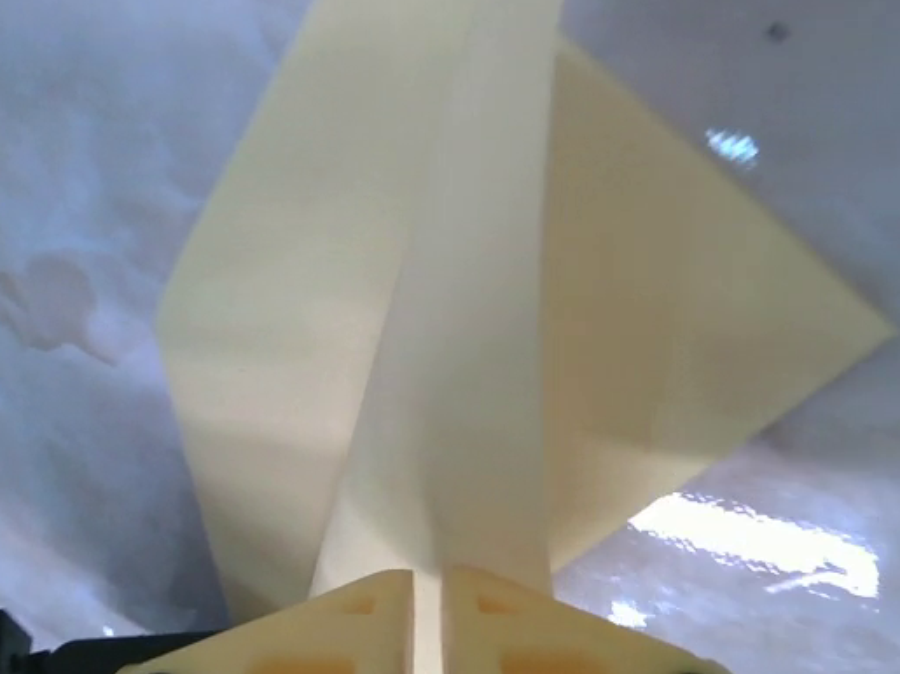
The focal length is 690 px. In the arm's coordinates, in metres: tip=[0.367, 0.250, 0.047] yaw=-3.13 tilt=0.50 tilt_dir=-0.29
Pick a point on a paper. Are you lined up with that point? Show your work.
Paper: at (477, 248)
Going straight down, the gripper lands at: (515, 492)
Offset right in the picture ~ -0.008 m
Offset up in the picture ~ 0.043 m
Picture right, in the arm's axes = (cos(yaw), sin(yaw)) = (cos(-3.13), sin(-3.13)) = (-1.000, -0.012)
Picture up, in the arm's axes = (-sin(yaw), cos(yaw)) = (0.012, -1.000)
Move = offset right * picture right + offset up * picture up = -0.008 * (-1.000, -0.012) + 0.043 * (0.012, -1.000) = (0.009, -0.043) m
New position = tip + move = (0.367, 0.250) + (0.009, -0.043) = (0.376, 0.207) m
Length of the move = sqrt(0.009**2 + (-0.043)**2) = 0.044 m
Lined up (within 0.02 m)? 0.044 >= 0.02, so no
